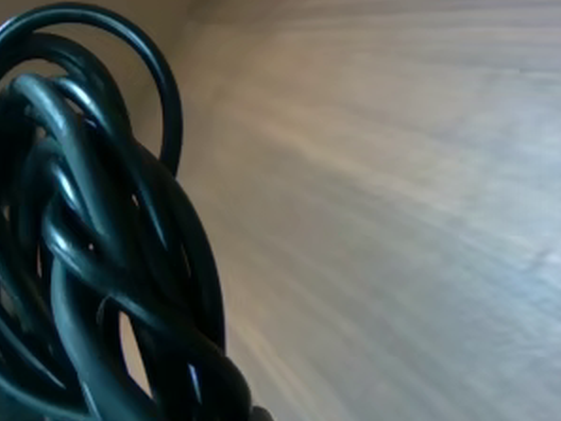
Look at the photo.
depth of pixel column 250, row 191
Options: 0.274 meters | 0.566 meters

0.566 meters

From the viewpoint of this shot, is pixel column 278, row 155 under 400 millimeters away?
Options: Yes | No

No

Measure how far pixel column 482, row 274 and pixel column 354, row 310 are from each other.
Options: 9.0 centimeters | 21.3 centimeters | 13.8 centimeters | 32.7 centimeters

9.0 centimeters

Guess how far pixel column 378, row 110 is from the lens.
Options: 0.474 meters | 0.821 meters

0.474 meters

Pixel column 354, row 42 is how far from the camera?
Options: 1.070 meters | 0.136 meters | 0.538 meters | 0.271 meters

0.538 meters

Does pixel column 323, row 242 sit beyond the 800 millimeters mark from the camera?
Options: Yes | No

No

